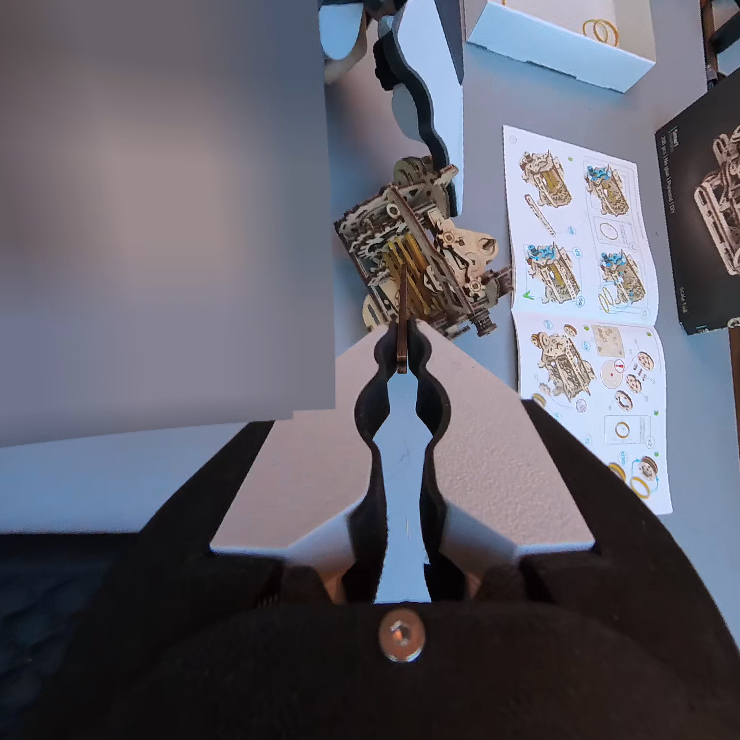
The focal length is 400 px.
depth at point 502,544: 6.4 cm.
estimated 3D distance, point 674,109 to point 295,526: 51.3 cm.
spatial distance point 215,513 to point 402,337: 8.0 cm.
